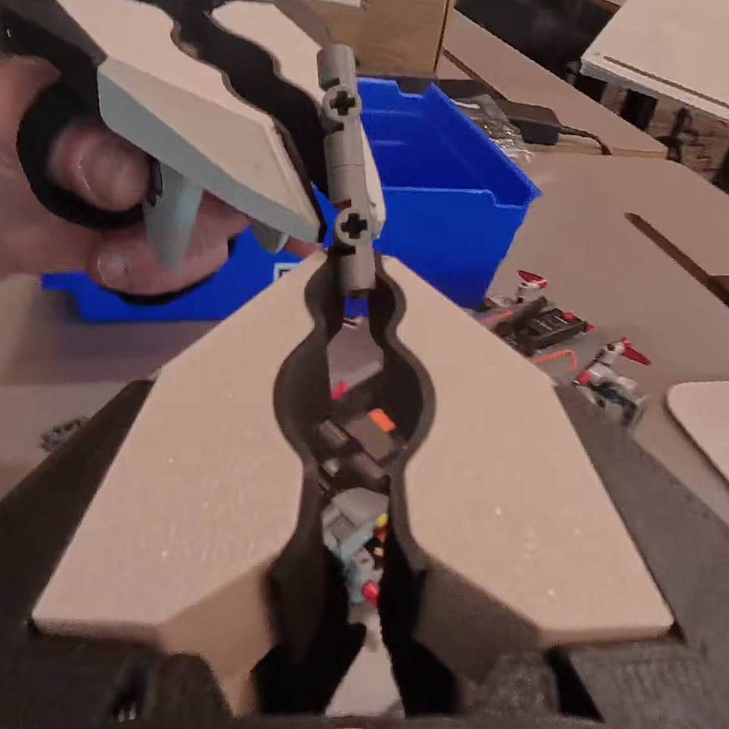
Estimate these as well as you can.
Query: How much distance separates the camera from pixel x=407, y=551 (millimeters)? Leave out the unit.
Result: 73
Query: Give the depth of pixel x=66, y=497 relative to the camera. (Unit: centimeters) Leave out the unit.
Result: 7.7
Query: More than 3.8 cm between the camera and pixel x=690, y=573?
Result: yes
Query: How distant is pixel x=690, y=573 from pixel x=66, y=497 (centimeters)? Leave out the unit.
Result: 6.9
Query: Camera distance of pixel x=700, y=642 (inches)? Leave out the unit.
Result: 2.6
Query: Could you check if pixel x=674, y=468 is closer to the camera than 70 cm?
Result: yes
